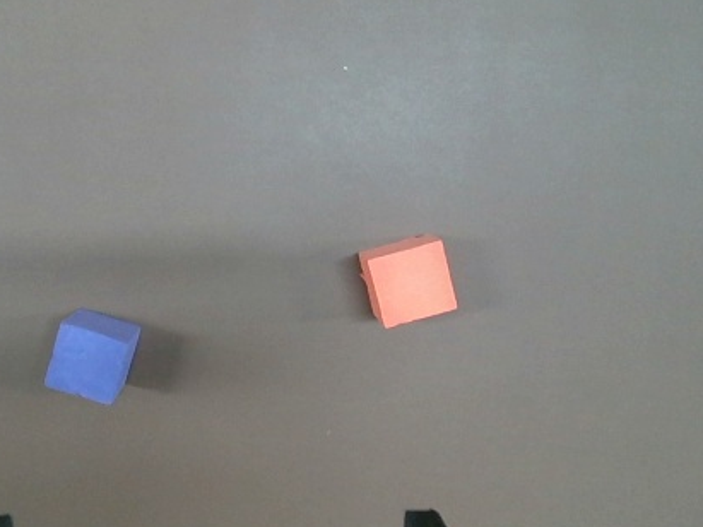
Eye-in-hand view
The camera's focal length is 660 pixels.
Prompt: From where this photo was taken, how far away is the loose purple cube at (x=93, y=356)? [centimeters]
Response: 56 cm

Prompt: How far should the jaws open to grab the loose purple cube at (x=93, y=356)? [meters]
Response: 0.07 m

